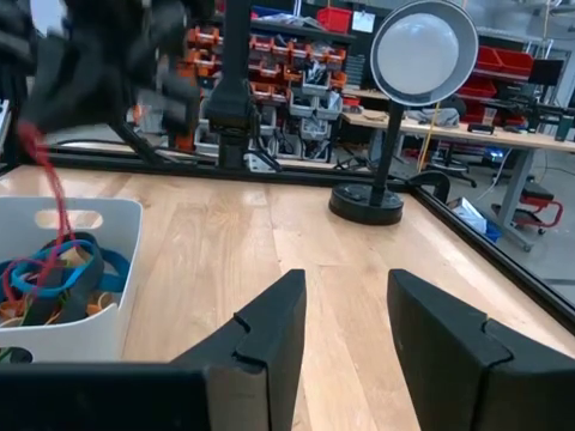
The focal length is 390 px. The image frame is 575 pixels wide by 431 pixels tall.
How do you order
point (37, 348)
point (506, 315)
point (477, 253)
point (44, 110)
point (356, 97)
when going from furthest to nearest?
point (356, 97) → point (477, 253) → point (506, 315) → point (44, 110) → point (37, 348)

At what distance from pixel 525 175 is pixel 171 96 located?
290.5 centimetres

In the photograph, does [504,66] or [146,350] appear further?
[504,66]

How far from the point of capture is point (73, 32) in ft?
1.03

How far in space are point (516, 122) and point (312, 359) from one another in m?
3.37

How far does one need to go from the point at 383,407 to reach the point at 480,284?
0.841 feet

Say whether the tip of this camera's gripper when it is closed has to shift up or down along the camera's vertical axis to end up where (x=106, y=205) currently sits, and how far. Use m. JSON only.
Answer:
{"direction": "up", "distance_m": 0.028}

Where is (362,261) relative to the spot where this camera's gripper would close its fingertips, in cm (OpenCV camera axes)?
(8.1, 4.0, 38.9)

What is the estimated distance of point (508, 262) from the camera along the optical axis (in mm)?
500

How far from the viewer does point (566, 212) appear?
11.105ft

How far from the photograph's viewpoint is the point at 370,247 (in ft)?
1.76

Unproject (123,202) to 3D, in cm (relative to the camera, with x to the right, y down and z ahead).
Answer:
(-14.4, -1.1, 35.3)

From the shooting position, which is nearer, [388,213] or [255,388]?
[255,388]

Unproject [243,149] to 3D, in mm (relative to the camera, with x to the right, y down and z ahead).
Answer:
(-81, -124, 737)

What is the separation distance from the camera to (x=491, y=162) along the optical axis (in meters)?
3.53

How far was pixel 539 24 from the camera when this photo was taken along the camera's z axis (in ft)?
14.32

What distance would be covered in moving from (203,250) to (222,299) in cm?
10.3

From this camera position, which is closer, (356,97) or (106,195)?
(106,195)

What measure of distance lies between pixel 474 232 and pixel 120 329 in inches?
20.06

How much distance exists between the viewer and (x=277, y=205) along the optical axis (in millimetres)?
648

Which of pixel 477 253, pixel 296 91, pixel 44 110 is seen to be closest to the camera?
pixel 44 110

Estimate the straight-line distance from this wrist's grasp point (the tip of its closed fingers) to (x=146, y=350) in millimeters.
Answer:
260

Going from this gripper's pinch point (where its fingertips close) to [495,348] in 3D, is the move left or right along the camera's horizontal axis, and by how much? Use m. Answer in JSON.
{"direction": "right", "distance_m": 0.018}

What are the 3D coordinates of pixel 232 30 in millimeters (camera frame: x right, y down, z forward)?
(-88, -302, 641)

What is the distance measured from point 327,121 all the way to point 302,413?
84.78 inches

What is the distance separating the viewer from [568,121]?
2.66 meters

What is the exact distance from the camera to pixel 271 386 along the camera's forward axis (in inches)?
2.40
